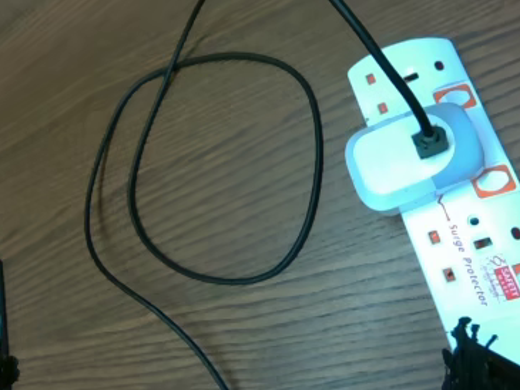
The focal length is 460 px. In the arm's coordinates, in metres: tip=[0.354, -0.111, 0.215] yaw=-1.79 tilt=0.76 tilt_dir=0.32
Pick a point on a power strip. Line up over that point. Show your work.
Power strip: pixel (497, 282)
Spot straight below the gripper: (386, 314)
Error right in the image: about 0.063 m
Error up in the image: about 0.019 m
Image right, in the arm's axes = (cos(yaw), sin(yaw)) = (cos(-1.79), sin(-1.79)) = (-0.217, -0.976)
Image up, in the arm's axes = (-sin(yaw), cos(yaw)) = (0.976, -0.217)
Move = error right * image right + error up * image up = 0.063 * (-0.217, -0.976) + 0.019 * (0.976, -0.217) = (0.005, -0.066) m
Goal = tip + move = (0.354, -0.111) + (0.005, -0.066) = (0.359, -0.177) m
Length of the move = sqrt(0.005^2 + (-0.066)^2) = 0.066 m
Already lined up (within 0.02 m)? 0.066 >= 0.02, so no
